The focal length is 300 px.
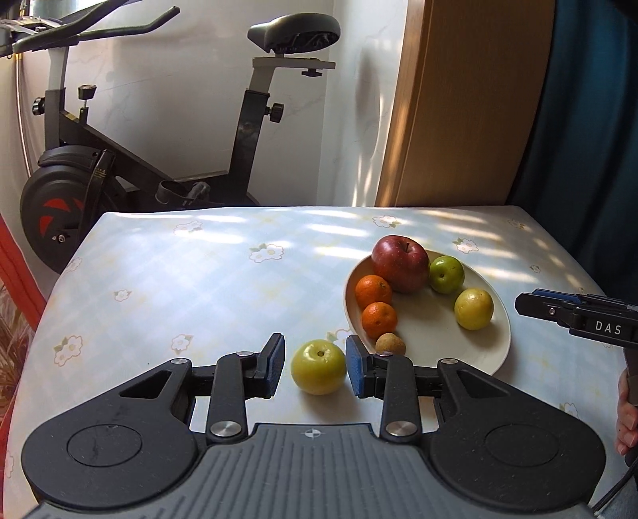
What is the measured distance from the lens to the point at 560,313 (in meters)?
0.167

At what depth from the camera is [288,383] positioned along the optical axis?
0.828 ft

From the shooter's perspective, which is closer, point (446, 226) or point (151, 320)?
point (151, 320)

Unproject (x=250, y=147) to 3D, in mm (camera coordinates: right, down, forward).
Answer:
(-167, -318, 716)

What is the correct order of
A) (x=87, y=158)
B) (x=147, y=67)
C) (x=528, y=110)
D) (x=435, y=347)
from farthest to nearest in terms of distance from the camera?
(x=147, y=67) → (x=87, y=158) → (x=528, y=110) → (x=435, y=347)

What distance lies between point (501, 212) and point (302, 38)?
581mm

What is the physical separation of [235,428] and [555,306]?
0.771 feet

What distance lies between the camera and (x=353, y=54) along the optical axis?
0.616 m

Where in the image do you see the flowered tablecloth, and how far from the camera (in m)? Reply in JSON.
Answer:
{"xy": [167, 279], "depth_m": 0.334}

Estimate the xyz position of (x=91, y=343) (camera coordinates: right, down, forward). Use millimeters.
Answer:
(-244, 81, 251)

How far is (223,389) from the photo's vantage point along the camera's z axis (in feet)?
0.255

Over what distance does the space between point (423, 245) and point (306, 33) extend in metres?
0.500

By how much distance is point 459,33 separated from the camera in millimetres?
321

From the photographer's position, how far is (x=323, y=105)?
0.936m

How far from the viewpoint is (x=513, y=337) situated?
300mm

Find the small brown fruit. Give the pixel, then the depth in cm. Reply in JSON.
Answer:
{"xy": [390, 344], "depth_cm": 25.7}

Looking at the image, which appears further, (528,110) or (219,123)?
(219,123)

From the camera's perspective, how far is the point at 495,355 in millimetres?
261

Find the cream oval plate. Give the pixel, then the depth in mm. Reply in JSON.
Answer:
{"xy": [446, 331], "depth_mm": 302}

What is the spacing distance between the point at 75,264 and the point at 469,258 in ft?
1.950
